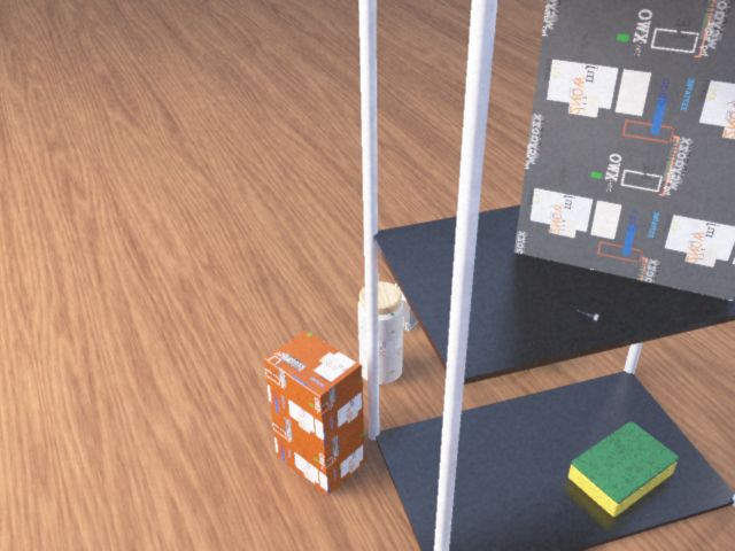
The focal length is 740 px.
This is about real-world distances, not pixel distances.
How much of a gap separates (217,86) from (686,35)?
4.973 ft

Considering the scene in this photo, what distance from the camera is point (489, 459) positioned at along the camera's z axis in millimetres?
924

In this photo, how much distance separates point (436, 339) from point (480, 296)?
7.3cm

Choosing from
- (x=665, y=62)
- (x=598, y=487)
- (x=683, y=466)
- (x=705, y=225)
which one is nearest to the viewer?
(x=665, y=62)

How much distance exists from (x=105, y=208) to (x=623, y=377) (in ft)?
3.261

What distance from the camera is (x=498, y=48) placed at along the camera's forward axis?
6.879 ft

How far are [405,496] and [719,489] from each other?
375mm

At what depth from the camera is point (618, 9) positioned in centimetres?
57.3

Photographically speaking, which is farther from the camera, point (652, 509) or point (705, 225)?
point (652, 509)

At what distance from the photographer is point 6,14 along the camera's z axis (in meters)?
2.418

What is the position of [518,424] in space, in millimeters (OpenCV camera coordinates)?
(198, 195, 969)

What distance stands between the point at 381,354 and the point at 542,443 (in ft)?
0.781

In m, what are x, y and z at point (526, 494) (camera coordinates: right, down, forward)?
(0.190, 0.261, 0.882)

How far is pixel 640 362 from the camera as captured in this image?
3.510ft

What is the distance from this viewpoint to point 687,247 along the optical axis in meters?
0.661

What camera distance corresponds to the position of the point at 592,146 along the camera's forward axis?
64.4 cm

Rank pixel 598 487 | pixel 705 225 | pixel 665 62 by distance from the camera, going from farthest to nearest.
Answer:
pixel 598 487
pixel 705 225
pixel 665 62

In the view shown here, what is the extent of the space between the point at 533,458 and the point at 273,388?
13.31 inches

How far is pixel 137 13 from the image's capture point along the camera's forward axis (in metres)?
2.407

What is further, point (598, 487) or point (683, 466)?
point (683, 466)

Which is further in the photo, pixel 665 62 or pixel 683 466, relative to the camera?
pixel 683 466

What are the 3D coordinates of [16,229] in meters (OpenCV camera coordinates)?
(-0.656, -0.087, 1.380)

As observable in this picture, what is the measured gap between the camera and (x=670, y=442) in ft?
3.088
